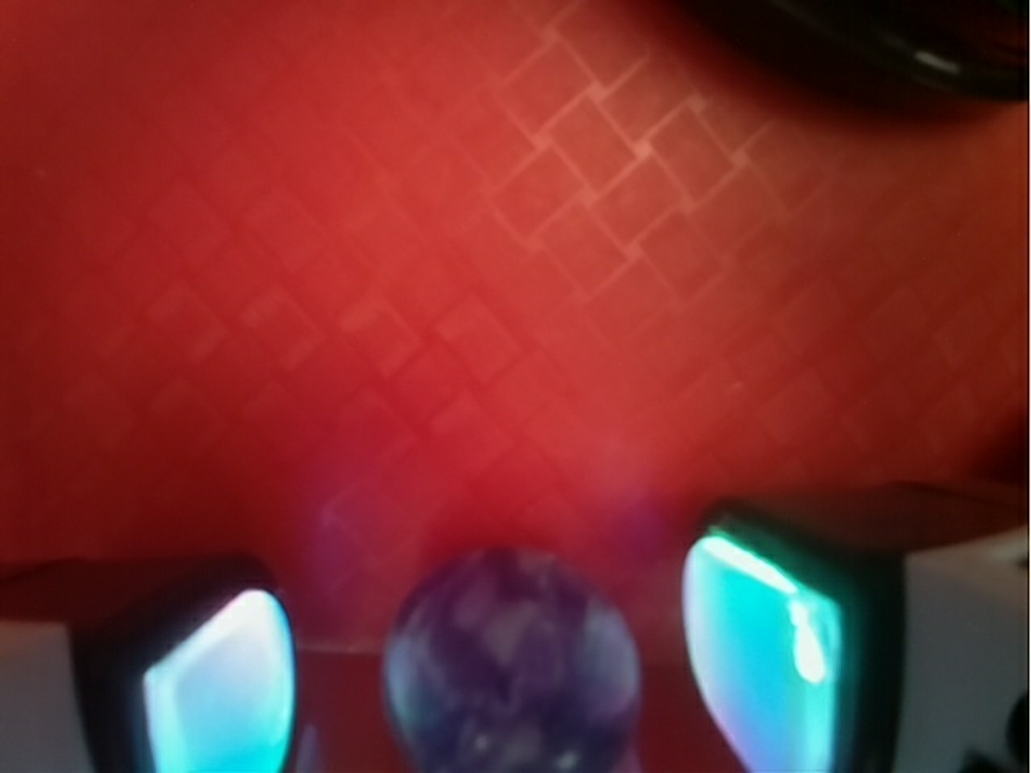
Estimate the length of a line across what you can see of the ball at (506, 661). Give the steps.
Physical size ≈ 2.4 cm
Edge pixels: (384, 661), (638, 661)
Size in pixels = 638 − 384 = 254 px
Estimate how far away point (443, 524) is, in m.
0.064
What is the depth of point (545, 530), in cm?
6.5
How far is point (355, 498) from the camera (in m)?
0.064
